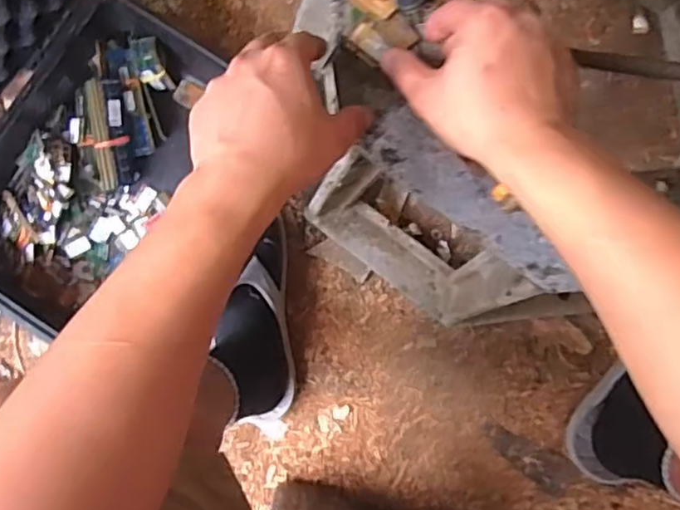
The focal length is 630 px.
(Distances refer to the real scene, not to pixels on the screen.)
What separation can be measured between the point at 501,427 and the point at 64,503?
2.034 feet

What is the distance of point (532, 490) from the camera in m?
0.784

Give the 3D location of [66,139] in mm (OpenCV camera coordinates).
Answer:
(-336, -141, 729)

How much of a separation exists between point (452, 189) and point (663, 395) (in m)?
0.184

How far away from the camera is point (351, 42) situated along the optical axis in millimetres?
415

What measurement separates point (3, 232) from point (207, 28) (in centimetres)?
36.1

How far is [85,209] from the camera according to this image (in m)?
0.740

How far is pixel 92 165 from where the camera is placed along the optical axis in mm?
725

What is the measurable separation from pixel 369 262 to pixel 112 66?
1.300ft

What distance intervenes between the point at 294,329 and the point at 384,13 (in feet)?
1.503

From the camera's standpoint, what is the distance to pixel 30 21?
632mm

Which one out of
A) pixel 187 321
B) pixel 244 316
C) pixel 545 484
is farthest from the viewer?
pixel 545 484

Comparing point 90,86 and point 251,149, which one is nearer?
point 251,149

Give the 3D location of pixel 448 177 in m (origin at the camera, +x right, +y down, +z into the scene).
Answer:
(0.071, -0.053, 0.426)

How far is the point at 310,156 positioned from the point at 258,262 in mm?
401

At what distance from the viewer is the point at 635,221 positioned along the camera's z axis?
0.940ft

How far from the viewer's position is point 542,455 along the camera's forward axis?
791 mm

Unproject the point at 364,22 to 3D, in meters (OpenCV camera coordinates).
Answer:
(0.016, -0.159, 0.418)

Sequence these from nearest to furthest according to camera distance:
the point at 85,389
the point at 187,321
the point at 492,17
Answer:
the point at 85,389
the point at 187,321
the point at 492,17

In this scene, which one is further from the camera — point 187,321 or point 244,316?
point 244,316

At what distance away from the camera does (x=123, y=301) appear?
10.70 inches

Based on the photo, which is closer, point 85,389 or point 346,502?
point 85,389

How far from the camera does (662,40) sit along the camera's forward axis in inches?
30.50
